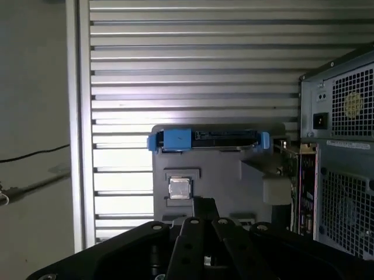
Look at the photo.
Of the two, point column 340, row 142 and the grey parts holder at column 227, row 176, the one nearest the camera is point column 340, row 142.
Compared with point column 183, row 137, point column 314, row 35 is farther from the lens by 15 centimeters.
The distance between the lens and the small square silver processor at column 179, row 188 is 36 centimeters.
The depth of point column 286, row 118 is 38 centimeters.
